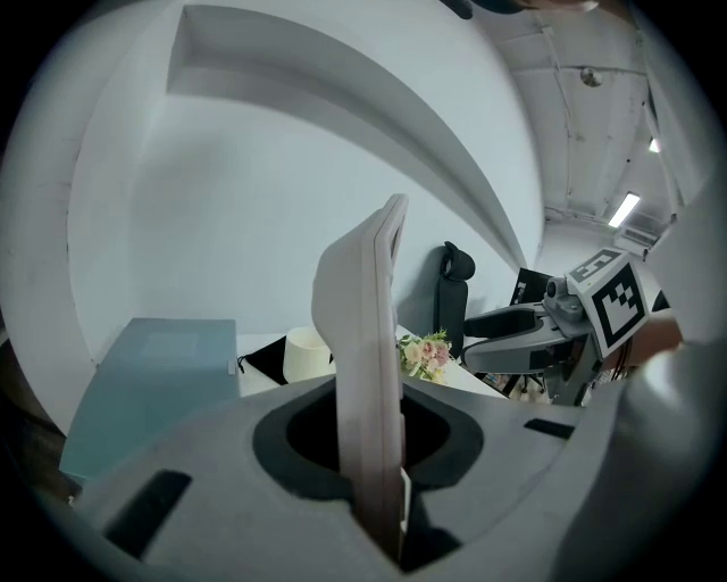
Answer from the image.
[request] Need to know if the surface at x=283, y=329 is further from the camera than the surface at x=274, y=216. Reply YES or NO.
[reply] YES.
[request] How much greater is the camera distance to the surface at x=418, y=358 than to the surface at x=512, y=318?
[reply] Close to 6.9 inches.
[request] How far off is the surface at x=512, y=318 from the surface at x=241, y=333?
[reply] I get 23.2 inches.
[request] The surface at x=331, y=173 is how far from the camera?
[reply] Its depth is about 16.8 inches.
